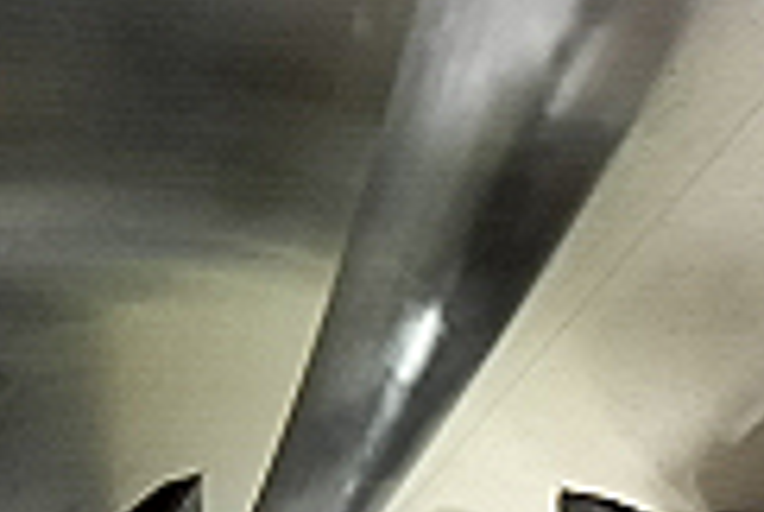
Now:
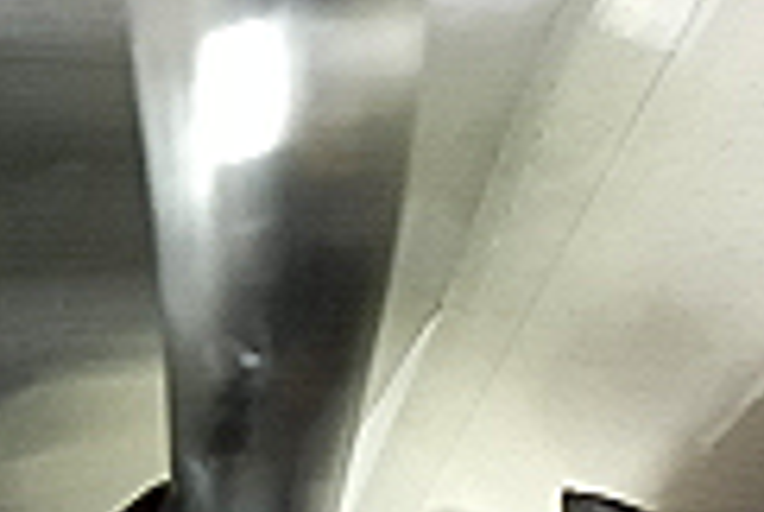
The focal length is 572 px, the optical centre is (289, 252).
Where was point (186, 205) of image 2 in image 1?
moved
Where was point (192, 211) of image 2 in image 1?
moved
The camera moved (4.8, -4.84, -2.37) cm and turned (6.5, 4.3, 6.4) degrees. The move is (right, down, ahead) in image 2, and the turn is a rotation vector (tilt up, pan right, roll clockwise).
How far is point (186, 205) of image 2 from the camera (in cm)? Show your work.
In image 1: it moved, so can't triangulate
Estimated depth ≈ 8.0 cm
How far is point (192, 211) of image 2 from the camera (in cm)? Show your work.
In image 1: it moved, so can't triangulate
Estimated depth ≈ 8.0 cm
